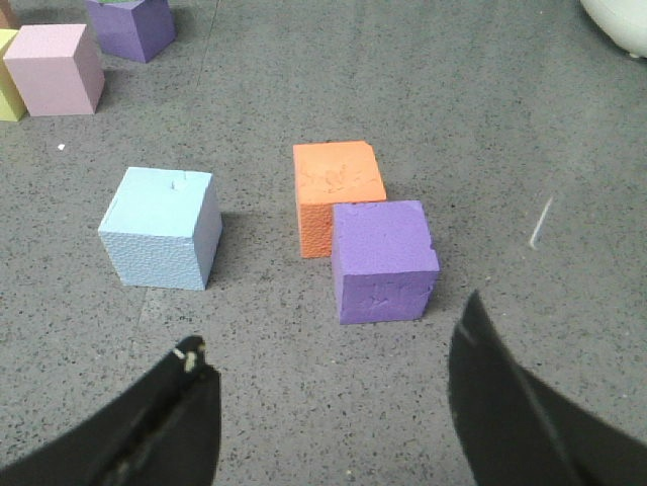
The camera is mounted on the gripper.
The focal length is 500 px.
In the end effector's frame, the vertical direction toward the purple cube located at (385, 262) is down.
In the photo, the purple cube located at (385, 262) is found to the right of the gripper.
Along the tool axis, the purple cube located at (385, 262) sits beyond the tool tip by 7.0 inches.
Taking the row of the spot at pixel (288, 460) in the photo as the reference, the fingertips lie above it.
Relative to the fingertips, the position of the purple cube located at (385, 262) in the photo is higher.
